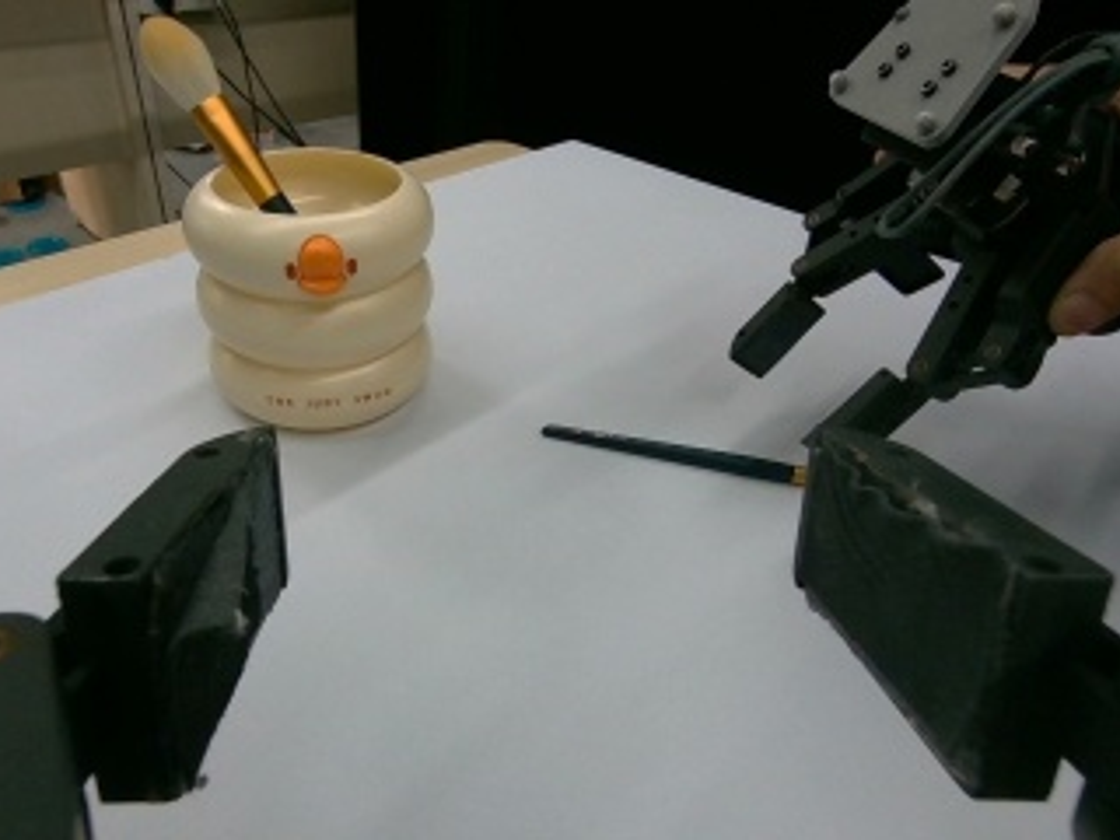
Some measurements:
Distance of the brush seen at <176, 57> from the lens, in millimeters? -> 305
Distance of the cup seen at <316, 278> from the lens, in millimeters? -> 283
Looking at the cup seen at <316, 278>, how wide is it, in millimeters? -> 98
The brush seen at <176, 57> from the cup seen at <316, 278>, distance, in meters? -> 0.114
